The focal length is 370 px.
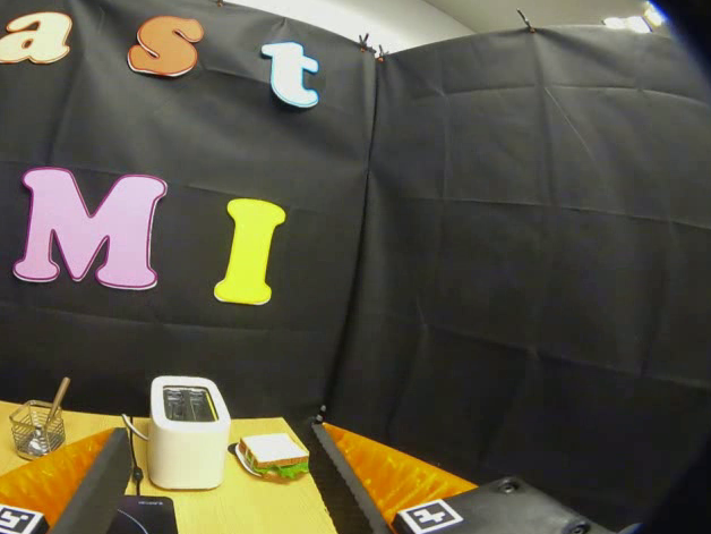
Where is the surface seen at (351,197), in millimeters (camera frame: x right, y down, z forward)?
(-5, -246, 1149)

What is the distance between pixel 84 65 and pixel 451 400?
1431mm

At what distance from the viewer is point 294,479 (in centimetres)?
55.8

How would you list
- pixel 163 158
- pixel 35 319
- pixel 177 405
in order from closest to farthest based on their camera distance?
pixel 177 405 < pixel 35 319 < pixel 163 158

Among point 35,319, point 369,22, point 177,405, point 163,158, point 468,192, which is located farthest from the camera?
point 369,22

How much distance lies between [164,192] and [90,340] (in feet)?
1.569

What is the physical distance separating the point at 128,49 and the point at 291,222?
76.1 cm

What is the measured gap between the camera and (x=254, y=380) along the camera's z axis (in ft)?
3.203

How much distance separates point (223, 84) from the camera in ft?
2.917

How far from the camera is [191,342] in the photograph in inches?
33.96

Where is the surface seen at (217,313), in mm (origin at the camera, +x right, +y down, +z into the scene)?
(-358, 141, 903)

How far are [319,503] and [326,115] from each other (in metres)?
1.161

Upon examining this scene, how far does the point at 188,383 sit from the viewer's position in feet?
1.943

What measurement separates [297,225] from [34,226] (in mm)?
717

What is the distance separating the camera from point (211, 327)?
2.928 ft

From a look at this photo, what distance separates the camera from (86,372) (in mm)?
694

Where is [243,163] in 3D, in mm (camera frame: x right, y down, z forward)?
(-291, -324, 930)

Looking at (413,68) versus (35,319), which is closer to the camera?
(35,319)

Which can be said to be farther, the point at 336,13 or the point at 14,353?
the point at 336,13

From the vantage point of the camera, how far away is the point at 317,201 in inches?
42.24

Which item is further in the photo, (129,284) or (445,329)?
(445,329)

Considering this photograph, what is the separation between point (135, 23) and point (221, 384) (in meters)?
1.259

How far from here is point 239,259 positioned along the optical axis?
93.2cm
